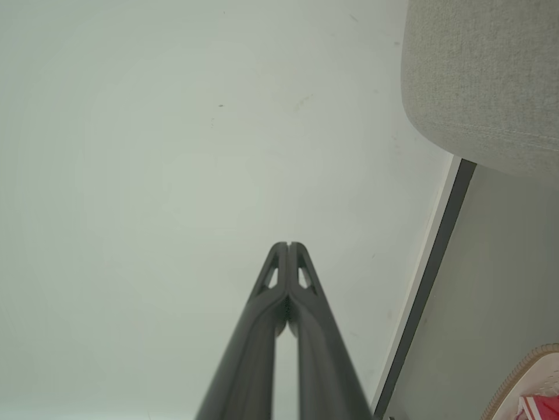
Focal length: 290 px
The surface at <147, 396> is at a depth of 895 mm.
The range offset of the surface at <347, 137> beyond the surface at <508, 153> is 410 mm.
The distance between the lens and the surface at <66, 389> is 876 mm.
The real-world distance between the surface at <15, 333> and the surface at <508, 153> is approximately 1188 mm.
Along the camera's viewing axis, the surface at <156, 290> is 754 mm out.
From the lens, the surface at <365, 140> is about 632 mm away.
As the crow flies, the surface at <66, 389> to the surface at <365, 140> is 1181 mm.
The z-distance from the camera to the surface at <15, 333> is 794 mm.
